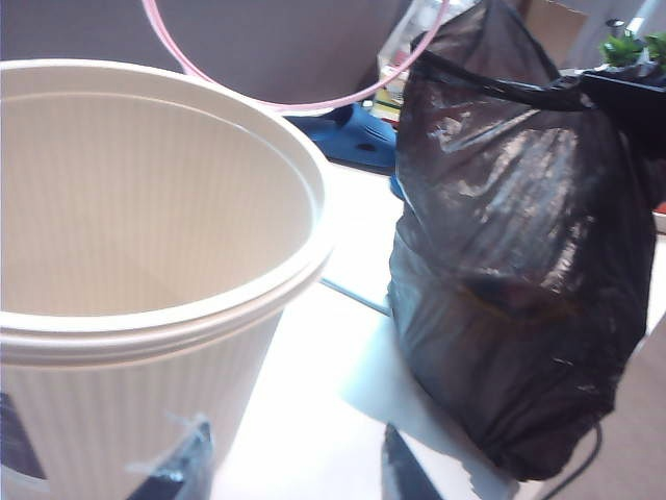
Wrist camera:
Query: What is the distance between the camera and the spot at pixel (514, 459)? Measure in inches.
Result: roughly 16.5 in
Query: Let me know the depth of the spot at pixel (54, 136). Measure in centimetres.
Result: roughly 32.8 cm
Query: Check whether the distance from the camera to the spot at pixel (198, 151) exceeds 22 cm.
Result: yes
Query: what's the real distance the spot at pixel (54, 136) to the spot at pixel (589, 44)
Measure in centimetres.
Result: roughly 181.8 cm
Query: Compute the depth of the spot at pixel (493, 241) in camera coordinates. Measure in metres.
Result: roughly 0.367 m
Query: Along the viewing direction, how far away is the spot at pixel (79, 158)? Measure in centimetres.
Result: roughly 34.4 cm
